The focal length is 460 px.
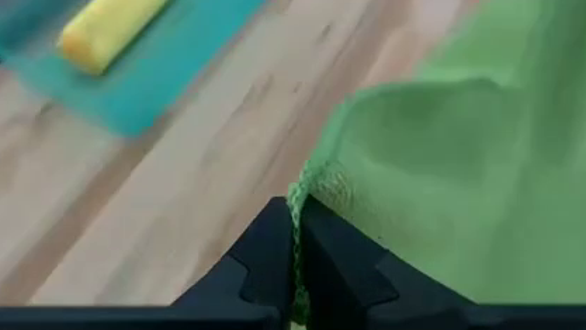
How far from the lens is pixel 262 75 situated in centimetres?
42.1

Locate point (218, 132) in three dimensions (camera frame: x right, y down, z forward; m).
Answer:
(-0.065, -0.028, 0.388)

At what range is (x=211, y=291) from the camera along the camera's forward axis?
2.46 inches

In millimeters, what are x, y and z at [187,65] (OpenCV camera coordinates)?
(-103, -97, 430)

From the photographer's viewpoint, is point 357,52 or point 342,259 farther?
point 357,52

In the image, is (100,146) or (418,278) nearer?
(418,278)

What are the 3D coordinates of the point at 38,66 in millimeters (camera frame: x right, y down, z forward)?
(-265, -102, 442)

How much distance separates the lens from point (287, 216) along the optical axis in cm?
9.3

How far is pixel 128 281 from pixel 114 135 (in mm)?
136

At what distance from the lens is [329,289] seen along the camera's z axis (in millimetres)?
76

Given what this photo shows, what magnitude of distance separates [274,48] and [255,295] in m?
0.40

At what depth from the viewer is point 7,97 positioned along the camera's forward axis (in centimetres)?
42.2

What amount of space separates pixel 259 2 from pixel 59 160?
0.26m

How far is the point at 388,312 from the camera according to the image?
58 mm

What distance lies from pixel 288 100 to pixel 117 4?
0.20m

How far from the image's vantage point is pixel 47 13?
1.430ft

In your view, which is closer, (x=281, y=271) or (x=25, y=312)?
(x=25, y=312)

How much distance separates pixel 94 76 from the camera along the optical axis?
1.409 ft

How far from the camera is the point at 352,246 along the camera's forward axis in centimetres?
7.8

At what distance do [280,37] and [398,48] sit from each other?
11.3cm

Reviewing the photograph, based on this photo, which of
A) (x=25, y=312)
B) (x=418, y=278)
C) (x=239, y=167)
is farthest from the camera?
(x=239, y=167)

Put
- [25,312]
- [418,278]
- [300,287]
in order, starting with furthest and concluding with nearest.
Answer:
[300,287] → [418,278] → [25,312]

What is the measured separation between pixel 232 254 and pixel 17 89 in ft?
1.49
